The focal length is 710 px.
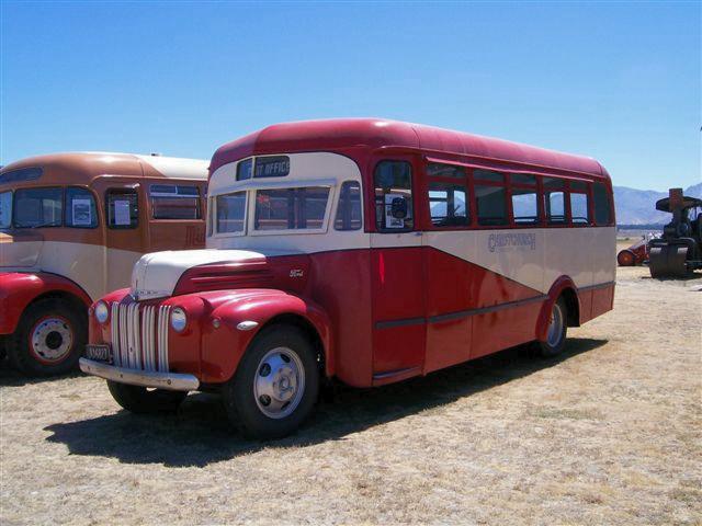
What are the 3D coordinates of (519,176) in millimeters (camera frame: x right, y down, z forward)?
(2059, -1053, 8680)

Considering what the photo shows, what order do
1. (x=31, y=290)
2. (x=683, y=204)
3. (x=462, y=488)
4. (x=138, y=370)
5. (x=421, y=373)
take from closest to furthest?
1. (x=462, y=488)
2. (x=138, y=370)
3. (x=421, y=373)
4. (x=31, y=290)
5. (x=683, y=204)

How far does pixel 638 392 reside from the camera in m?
7.40

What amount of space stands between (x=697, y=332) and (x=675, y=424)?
5787 millimetres

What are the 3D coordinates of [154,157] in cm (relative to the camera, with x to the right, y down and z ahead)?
(-285, -153, 1027)

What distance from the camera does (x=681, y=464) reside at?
5.15 metres

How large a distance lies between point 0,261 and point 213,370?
4.91m

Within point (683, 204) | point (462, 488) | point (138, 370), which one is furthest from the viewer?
point (683, 204)

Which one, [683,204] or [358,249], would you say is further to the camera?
[683,204]

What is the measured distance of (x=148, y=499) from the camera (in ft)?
14.9

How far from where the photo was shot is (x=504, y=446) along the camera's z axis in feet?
18.4

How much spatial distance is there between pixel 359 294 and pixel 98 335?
2.35m

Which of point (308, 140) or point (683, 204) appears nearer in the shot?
point (308, 140)

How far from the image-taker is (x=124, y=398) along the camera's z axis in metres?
6.65

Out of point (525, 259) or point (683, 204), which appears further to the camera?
point (683, 204)

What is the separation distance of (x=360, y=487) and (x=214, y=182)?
394 centimetres

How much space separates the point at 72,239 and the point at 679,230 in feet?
69.4

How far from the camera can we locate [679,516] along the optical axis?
422 centimetres

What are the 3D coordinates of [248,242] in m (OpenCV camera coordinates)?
(-1.00, -0.20, 6.94)

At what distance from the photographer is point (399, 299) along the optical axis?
6.63m

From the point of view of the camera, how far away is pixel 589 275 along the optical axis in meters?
10.5

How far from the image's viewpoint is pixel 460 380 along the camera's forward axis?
8.25m

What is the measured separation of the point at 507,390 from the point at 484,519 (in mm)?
3646
